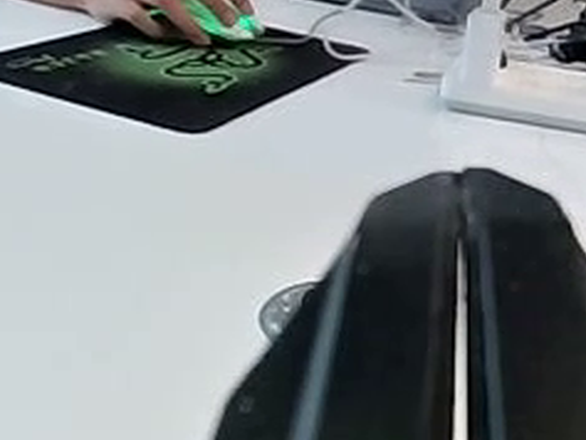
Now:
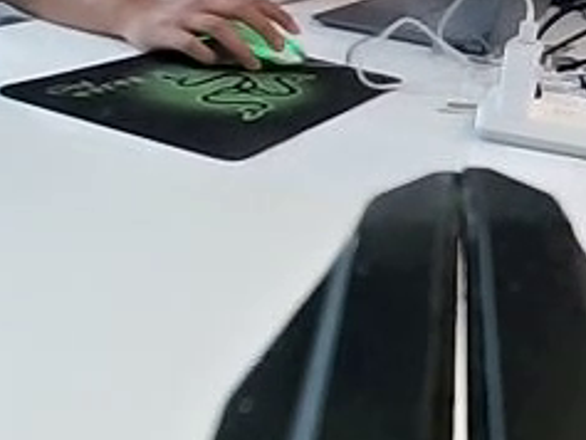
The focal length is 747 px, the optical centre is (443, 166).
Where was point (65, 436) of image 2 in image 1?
[12, 406]
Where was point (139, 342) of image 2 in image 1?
[90, 314]
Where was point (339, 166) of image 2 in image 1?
[302, 138]
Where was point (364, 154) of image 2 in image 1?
[327, 126]
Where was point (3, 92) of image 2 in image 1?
out of view
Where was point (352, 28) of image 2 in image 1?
out of view
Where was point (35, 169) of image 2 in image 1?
out of view
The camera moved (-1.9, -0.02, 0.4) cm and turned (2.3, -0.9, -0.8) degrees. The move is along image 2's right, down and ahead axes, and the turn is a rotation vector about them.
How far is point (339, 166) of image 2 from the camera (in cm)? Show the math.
In image 1: (302, 138)
Lens distortion: small
Corrected for the turn = (302, 138) rotated by (-2.3, 0.9, 0.8) degrees = (314, 166)
Shift in x = 314 - 339 = -25 px
Pixels from centre = 314 - 443 = -129 px
Depth = (focal length · move right - pixels from centre · move ahead) / shift = (747 · (-1.9) - (-129) · 0.4) / (-25) = (-1419.3 - (-51.6)) / (-25) = -1367.7 / (-25) = 54.7 cm
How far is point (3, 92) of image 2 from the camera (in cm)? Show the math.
In image 1: out of view, so can't triangulate
Depth ≈ 61.1 cm
